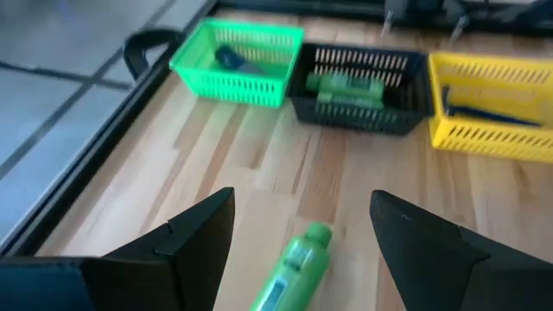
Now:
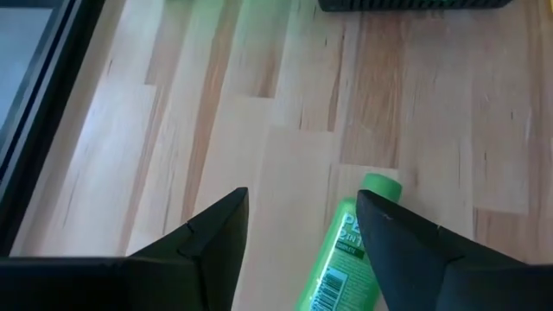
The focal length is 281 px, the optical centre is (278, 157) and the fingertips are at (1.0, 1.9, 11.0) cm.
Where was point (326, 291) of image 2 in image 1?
[271, 296]
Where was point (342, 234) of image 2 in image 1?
[289, 257]
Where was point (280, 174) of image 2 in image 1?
[254, 220]
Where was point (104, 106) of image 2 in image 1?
[139, 159]
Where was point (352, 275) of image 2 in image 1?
[291, 284]
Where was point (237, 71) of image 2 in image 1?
[236, 150]
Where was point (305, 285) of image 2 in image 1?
[257, 296]
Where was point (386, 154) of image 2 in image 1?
[327, 213]
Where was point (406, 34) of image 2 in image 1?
[348, 144]
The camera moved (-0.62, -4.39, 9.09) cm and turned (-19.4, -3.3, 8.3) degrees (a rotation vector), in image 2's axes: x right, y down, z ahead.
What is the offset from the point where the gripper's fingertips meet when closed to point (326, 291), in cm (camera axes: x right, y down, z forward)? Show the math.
Same point in image 1: (271, 296)
Lens distortion: small
With the camera's turn undone = (271, 296) rotated by (19.4, 3.3, -8.3) degrees = (299, 190)
Parallax in y = 190 - 291 = -101 px
Pixels from centre = 190 - 157 = 33 px
Depth = (focal length * move down - pixels from centre * move ahead) / parallax = (281 * (-4.39) - 33 * 9.09) / (-101) = (-1233.59 - 299.97) / (-101) = -1533.56 / (-101) = 15.2 cm
Right of the camera = (x - centre x) * depth / focal length = (326 - 278) * 15.2 / 281 = 2.6 cm
Down from the camera = (y - centre y) * depth / focal length = (291 - 157) * 15.2 / 281 = 7.2 cm
From the fingertips = (right, down, depth) - fingertips = (2.6, 7.2, 15.2) - (1.0, 1.9, 11.0) = (1.6, 5.3, 4.2) cm
Between the fingers? no
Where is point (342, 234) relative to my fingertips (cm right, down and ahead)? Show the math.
Same point in image 1: (289, 257)
Lens distortion: small
With the camera's turn undone = (289, 257) rotated by (19.4, 3.3, -8.3) degrees = (311, 155)
Parallax in y = 155 - 234 = -79 px
Pixels from centre = 155 - 157 = -2 px
Depth = (focal length * move down - pixels from centre * move ahead) / parallax = (281 * (-4.39) - (-2) * 9.09) / (-79) = (-1233.59 - (-18.18)) / (-79) = -1215.41 / (-79) = 15.4 cm
Right of the camera = (x - centre x) * depth / focal length = (342 - 278) * 15.4 / 281 = 3.5 cm
Down from the camera = (y - centre y) * depth / focal length = (234 - 157) * 15.4 / 281 = 4.2 cm
From the fingertips = (right, down, depth) - fingertips = (3.5, 4.2, 15.4) - (1.0, 1.9, 11.0) = (2.5, 2.3, 4.4) cm
Between the fingers? no
